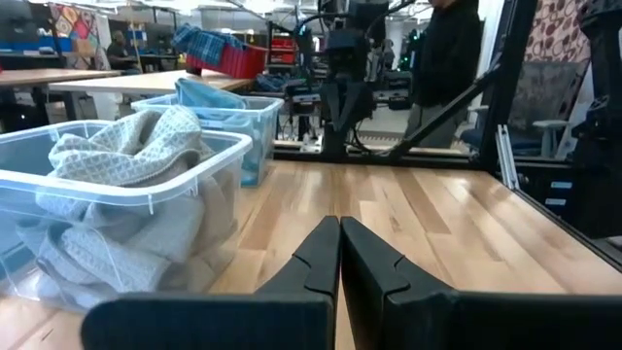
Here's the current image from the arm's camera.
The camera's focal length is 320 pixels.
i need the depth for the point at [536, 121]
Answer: Roughly 263.8 centimeters
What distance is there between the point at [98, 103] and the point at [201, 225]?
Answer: Roughly 384.3 centimeters
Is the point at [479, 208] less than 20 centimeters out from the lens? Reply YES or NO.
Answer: NO
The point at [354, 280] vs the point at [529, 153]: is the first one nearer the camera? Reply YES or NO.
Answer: YES
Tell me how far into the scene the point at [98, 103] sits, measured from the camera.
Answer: Roughly 333.8 centimeters
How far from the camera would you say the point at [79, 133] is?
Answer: Roughly 40.0 centimeters
